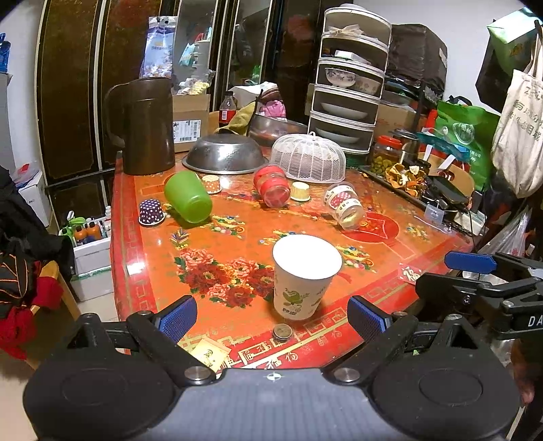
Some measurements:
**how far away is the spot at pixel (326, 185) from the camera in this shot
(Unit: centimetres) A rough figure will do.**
Roughly 65 centimetres.

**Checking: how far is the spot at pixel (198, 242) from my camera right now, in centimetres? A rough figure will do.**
I'd say 38 centimetres.

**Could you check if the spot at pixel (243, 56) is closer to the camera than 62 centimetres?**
No

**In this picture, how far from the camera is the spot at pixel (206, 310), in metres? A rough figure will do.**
Somewhere near 0.28 metres.

